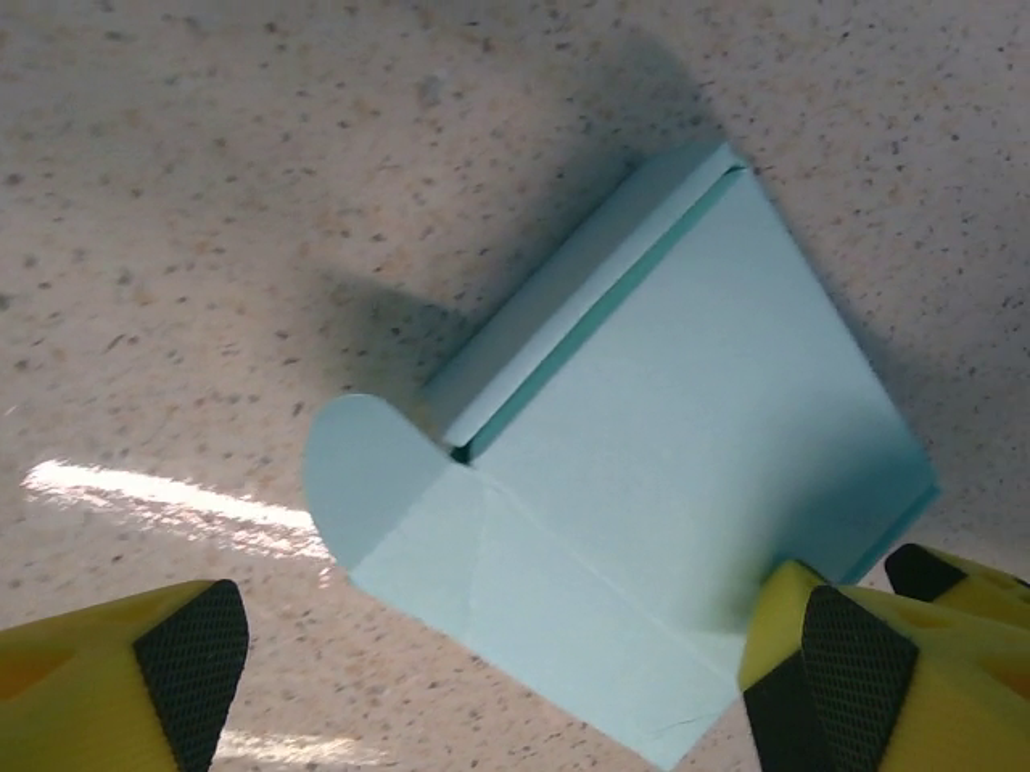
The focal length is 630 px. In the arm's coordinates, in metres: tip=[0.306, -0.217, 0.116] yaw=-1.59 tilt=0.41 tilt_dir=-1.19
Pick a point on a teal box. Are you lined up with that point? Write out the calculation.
Teal box: pixel (670, 422)
Spot straight below the gripper: (424, 449)
Error right in the image ≈ 0.067 m
Error up in the image ≈ -0.002 m
Image right, in the arm's axes = (cos(yaw), sin(yaw)) = (cos(-1.59), sin(-1.59)) = (-0.019, -1.000)
Image up, in the arm's axes = (-sin(yaw), cos(yaw)) = (1.000, -0.019)
Move = error right × image right + error up × image up = 0.067 × (-0.019, -1.000) + (-0.002) × (1.000, -0.019) = (-0.003, -0.067) m
Goal = tip + move = (0.306, -0.217) + (-0.003, -0.067) = (0.303, -0.284) m
Length of the move = √((-0.003)² + (-0.067)²) = 0.067 m
Lined up (within 0.02 m)? 0.067 ≥ 0.02, so no
